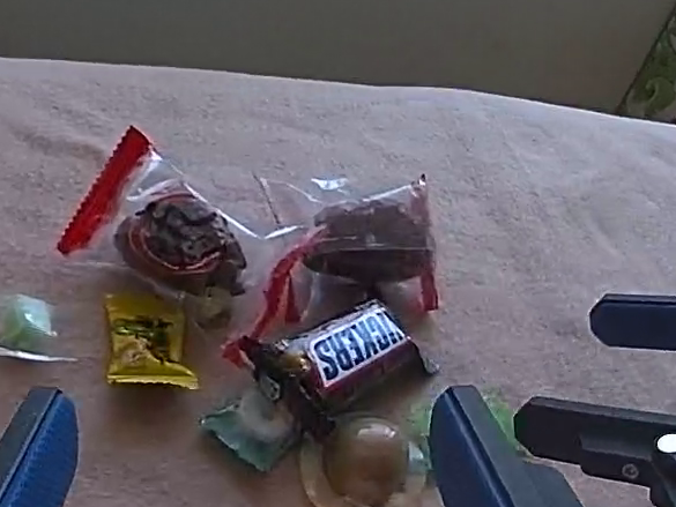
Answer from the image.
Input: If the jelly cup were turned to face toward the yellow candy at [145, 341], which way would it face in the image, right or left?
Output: left
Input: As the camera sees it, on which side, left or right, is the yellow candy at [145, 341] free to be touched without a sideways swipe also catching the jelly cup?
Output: left
